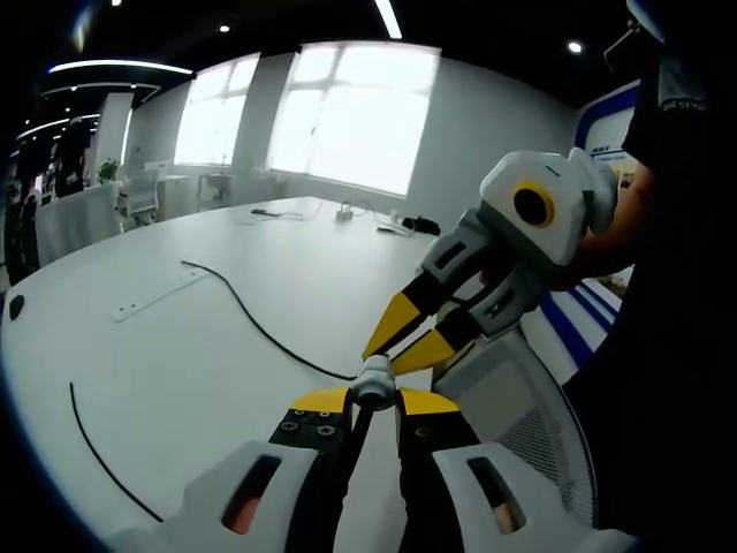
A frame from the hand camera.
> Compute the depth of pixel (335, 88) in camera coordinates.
2.14 m
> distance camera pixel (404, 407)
0.09 m
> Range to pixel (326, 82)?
2.14 m
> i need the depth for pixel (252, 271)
0.61 m
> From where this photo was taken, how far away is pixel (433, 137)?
2.02 m
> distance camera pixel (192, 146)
2.91 m
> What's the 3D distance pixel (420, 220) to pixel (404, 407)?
1.78 m
